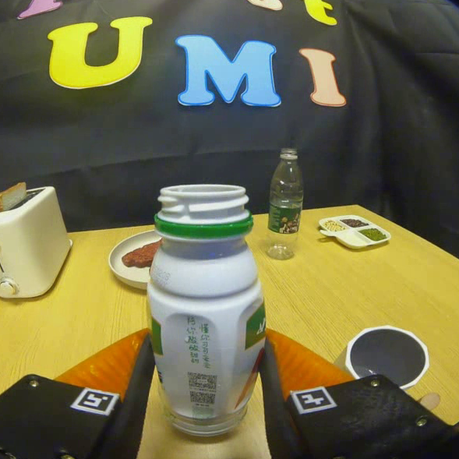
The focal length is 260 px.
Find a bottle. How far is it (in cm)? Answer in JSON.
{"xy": [206, 308], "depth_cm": 8.9}
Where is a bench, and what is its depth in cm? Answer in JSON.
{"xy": [15, 330], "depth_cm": 27.9}
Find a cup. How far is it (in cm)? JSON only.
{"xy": [388, 355], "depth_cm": 15.4}
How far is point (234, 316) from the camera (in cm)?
9.2
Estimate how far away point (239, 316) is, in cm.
9.3
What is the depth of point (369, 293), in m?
0.345
